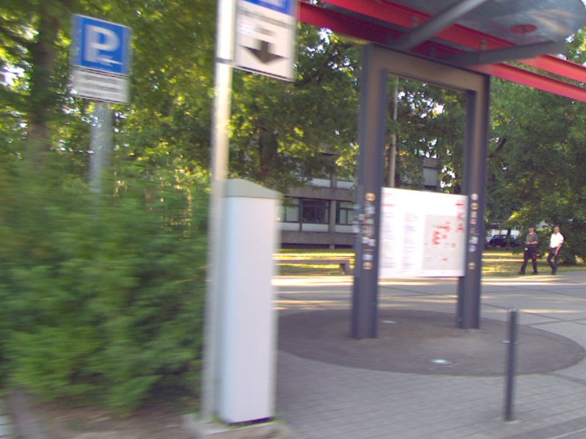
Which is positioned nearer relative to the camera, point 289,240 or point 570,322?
point 570,322

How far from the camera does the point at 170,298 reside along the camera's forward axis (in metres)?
4.97

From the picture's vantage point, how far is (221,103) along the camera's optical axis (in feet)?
14.0

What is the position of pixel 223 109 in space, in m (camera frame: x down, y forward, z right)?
(-0.74, 4.32, -0.47)

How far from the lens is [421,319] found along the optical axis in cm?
937

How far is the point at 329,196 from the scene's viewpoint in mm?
50496

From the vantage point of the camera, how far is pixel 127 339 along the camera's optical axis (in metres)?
4.69

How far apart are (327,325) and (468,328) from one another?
215 centimetres

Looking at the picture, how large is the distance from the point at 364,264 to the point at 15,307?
4.41m

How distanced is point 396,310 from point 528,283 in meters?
7.29

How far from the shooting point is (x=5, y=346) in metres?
5.07

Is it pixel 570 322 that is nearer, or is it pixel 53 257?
pixel 53 257

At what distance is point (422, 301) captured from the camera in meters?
11.5

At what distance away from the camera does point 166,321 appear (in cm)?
537

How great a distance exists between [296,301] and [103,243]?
6.57 metres

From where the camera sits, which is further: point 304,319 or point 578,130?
point 578,130

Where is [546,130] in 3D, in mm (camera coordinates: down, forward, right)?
(-4020, 26559, 11744)

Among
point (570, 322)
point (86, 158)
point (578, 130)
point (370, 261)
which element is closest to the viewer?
point (370, 261)

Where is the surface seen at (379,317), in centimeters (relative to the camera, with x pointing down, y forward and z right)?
(153, 949, 142)

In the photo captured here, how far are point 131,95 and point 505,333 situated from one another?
5.95 metres

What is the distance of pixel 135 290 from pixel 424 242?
4.83 meters

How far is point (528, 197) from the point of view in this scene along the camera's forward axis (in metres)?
31.0

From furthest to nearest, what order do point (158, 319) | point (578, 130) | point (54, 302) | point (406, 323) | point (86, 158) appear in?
point (86, 158), point (578, 130), point (406, 323), point (158, 319), point (54, 302)
